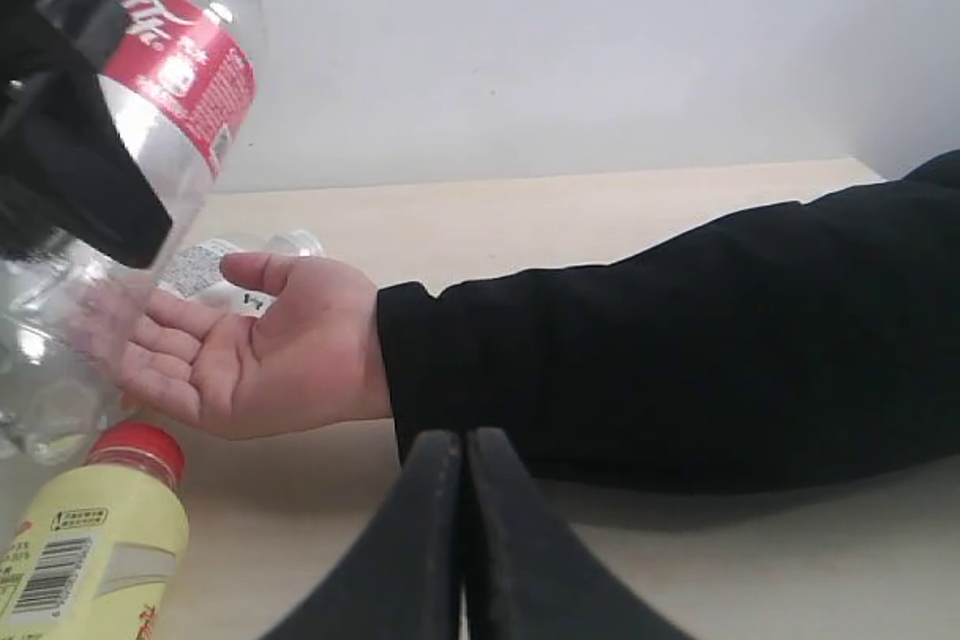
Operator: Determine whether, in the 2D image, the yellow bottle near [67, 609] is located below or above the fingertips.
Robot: below
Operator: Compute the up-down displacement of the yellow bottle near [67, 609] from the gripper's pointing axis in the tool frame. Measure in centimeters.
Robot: down by 11.8 cm
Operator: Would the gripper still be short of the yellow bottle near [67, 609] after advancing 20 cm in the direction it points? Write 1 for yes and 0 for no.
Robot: 0
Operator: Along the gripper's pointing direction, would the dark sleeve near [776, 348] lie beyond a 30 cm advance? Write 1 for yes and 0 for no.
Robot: 0
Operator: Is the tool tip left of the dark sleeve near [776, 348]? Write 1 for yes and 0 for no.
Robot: 1
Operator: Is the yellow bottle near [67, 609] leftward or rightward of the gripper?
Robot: left
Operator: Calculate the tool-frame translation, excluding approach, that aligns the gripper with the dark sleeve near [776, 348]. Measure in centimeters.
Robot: right by 12.2 cm; down by 5.6 cm
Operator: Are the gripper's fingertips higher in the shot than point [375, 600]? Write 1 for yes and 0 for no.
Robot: 1
